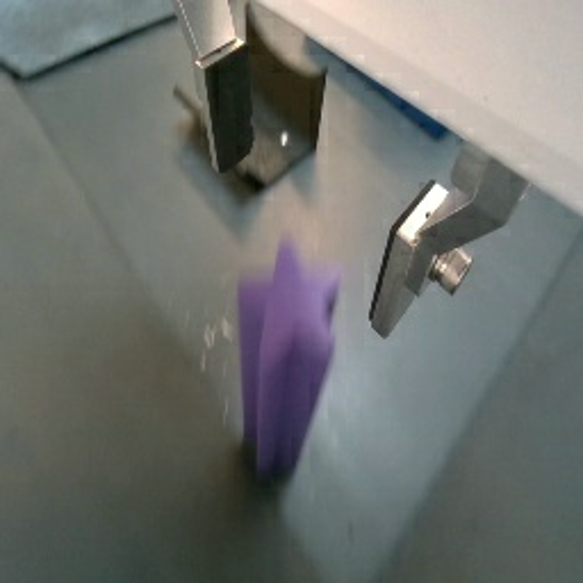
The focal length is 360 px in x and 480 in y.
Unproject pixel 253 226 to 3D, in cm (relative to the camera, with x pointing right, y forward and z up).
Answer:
(-3.1, 35.1, 4.8)

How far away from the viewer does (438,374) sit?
29.8 centimetres

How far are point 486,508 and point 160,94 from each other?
0.445m

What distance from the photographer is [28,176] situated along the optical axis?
0.988 feet

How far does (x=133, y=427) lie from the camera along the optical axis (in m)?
0.204

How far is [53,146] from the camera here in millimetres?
364

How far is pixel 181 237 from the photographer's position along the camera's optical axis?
1.112 feet

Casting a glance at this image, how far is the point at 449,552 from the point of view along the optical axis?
215 millimetres

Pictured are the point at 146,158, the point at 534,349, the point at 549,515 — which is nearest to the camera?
the point at 549,515

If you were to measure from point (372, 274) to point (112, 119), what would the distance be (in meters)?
0.317

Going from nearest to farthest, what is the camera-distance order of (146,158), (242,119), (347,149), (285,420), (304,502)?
(242,119) < (285,420) < (304,502) < (146,158) < (347,149)

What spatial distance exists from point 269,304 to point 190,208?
0.800 ft

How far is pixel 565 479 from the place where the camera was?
209 millimetres

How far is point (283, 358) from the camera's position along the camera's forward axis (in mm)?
137

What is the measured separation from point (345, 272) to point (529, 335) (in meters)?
0.166

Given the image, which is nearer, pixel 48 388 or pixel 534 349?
pixel 48 388

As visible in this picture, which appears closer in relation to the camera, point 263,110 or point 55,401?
point 55,401

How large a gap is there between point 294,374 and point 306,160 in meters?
0.284

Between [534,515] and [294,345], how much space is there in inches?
7.00

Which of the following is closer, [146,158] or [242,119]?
[242,119]

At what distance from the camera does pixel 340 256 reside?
1.125 ft

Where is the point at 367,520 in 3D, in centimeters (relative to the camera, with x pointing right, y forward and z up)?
(5.8, 24.7, -12.0)

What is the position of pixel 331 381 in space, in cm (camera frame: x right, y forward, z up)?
(3.8, 28.9, -5.5)
